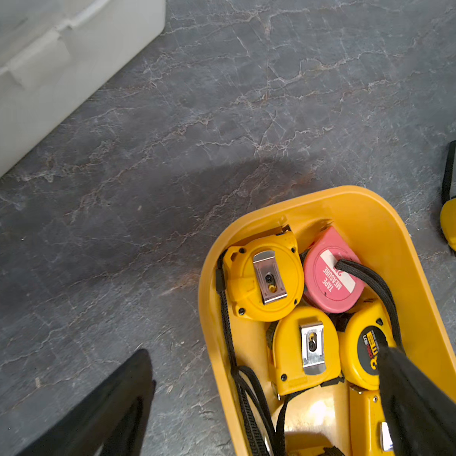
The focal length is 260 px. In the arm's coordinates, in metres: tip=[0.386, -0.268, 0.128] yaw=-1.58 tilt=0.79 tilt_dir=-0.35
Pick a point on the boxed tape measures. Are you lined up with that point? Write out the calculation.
Boxed tape measures: pixel (304, 347)
Spot straight below the gripper: (220, 332)
Gap right in the image ≈ 0.062 m
Gap up in the image ≈ -0.011 m
Image right, in the arm's axes = (cos(yaw), sin(yaw)) = (cos(-1.58), sin(-1.58)) = (-0.009, -1.000)
Image up, in the arm's axes = (-sin(yaw), cos(yaw)) = (1.000, -0.009)
Move = gap right · image right + gap up · image up = 0.062 · (-0.009, -1.000) + (-0.011) · (1.000, -0.009) = (-0.012, -0.062) m
Goal = tip + move = (0.386, -0.268) + (-0.012, -0.062) = (0.374, -0.330) m
Distance to move = √((-0.012)² + (-0.062)²) = 0.063 m
Lined up (within 0.02 m)? 0.063 ≥ 0.02, so no
